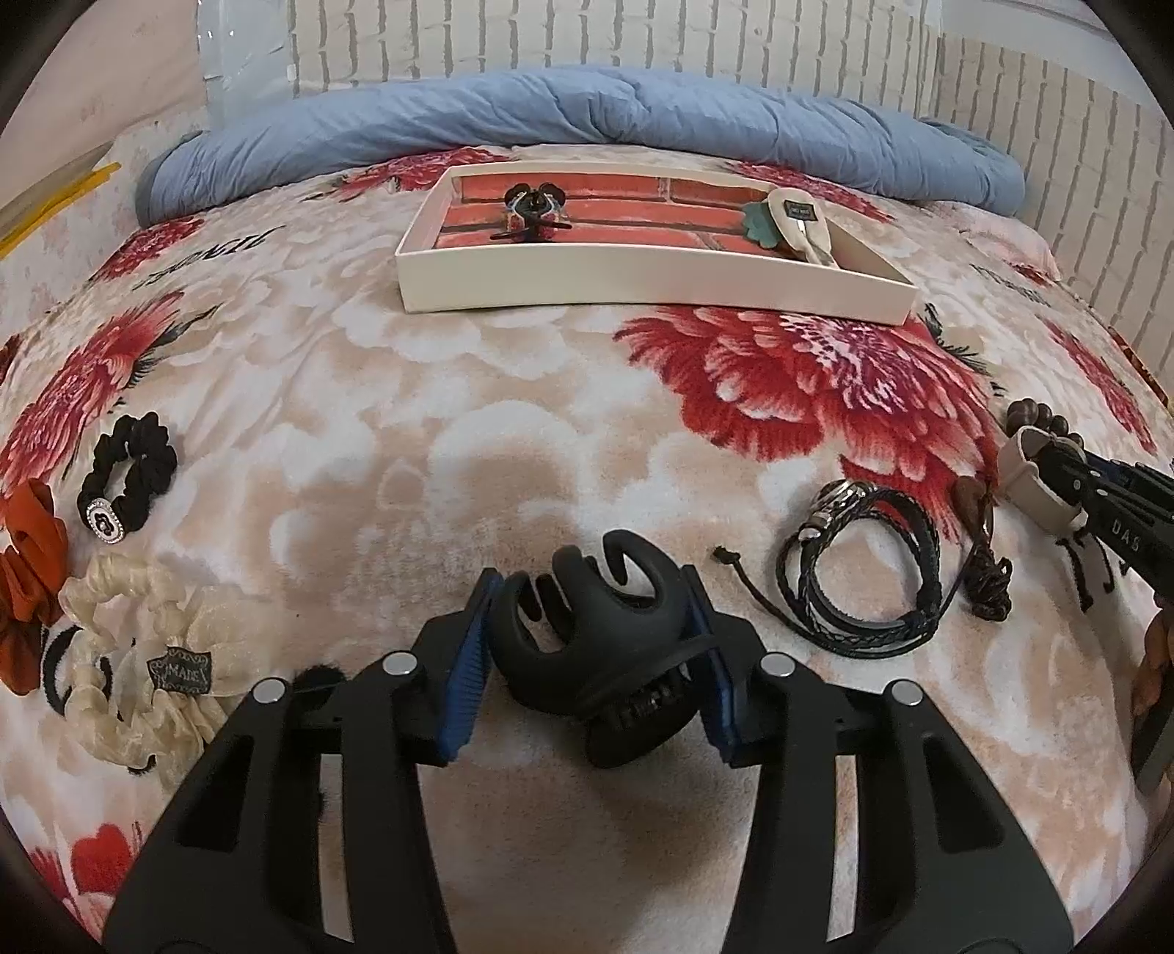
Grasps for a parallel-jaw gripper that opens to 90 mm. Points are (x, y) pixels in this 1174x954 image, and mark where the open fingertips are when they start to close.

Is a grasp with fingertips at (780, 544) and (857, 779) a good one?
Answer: No

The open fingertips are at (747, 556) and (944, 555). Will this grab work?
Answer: Yes

